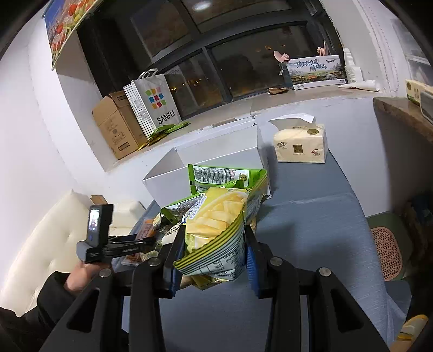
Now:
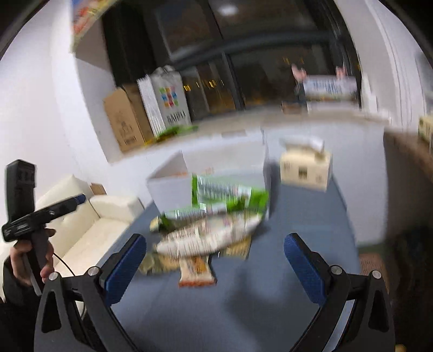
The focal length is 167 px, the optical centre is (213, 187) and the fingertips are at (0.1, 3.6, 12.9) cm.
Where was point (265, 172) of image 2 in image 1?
[260, 153]
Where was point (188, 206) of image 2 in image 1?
[188, 197]
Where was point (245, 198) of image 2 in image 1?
[243, 178]
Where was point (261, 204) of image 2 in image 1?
[260, 182]
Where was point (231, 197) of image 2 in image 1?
[229, 180]
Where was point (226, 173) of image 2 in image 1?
[222, 160]
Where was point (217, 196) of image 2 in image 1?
[215, 181]
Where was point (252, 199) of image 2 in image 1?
[251, 178]
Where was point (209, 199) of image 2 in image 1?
[207, 185]
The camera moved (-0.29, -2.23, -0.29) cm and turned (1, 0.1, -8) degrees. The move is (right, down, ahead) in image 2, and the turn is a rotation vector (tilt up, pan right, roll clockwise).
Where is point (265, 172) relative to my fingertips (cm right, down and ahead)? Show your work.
Same point in image 1: (260, 153)
Lens distortion: too large to triangulate
Estimated depth ≈ 30.1 cm
Right of the camera ≈ 9.7 cm
Down from the camera ≈ -2.7 cm
From the fingertips = (right, down, depth) - fingertips = (9.7, -2.7, 30.1) - (0.1, 3.6, 12.9) = (9.6, -6.3, 17.2) cm
Is that point where the fingertips would close? no
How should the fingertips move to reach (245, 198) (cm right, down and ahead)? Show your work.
Same point in image 1: (243, 178)
Lens distortion: small
With the camera's turn undone = (243, 178) rotated by (-1, -0.1, 8) degrees = (243, 185)
Shift in y = 185 - 198 = -13 px
Pixels from centre = 185 - 187 = -2 px
Depth = (focal length × move down - pixels from centre × move ahead) / shift = (167 × (-2.23) - (-2) × (-0.29)) / (-13) = (-372.41 - 0.58) / (-13) = -372.99 / (-13) = 28.7 cm
Right of the camera = (x - centre x) × depth / focal length = (245 - 213) × 28.7 / 167 = 5.5 cm
Down from the camera = (y - centre y) × depth / focal length = (198 - 187) × 28.7 / 167 = 1.9 cm
From the fingertips = (right, down, depth) - fingertips = (5.5, 1.9, 28.7) - (0.1, 3.6, 12.9) = (5.4, -1.7, 15.8) cm
Is that point where the fingertips would close? no
